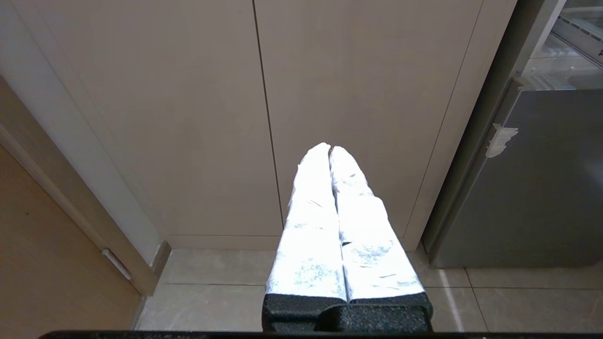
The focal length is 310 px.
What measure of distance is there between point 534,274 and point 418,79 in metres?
0.940

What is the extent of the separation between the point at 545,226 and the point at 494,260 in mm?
227

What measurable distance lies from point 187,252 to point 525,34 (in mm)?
1300

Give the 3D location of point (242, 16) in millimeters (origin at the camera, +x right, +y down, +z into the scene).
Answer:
(-121, -324, 632)

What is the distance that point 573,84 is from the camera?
627mm

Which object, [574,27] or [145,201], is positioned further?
[145,201]

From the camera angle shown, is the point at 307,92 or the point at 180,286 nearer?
the point at 307,92

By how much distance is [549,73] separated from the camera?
2.163ft

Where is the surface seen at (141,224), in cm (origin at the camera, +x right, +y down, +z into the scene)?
(-56.7, 18.2, 108.5)

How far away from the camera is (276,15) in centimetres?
63.2

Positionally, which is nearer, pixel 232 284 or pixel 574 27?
pixel 574 27

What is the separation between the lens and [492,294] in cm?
109.7

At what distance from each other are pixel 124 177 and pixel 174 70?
1.474 feet

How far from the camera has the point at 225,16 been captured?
0.633m

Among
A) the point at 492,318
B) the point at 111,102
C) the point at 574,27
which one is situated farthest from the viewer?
the point at 492,318

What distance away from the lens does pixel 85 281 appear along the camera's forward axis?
819mm

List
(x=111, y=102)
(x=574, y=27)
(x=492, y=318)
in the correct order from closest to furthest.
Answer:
(x=574, y=27)
(x=111, y=102)
(x=492, y=318)

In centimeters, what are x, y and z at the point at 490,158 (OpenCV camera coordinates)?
(47.2, -3.5, 76.1)

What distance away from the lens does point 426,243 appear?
114.7cm

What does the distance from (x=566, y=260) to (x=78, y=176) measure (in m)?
1.577

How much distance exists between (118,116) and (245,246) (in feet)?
2.266

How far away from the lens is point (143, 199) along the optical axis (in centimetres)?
105.2

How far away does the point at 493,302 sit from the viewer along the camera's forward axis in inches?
42.43
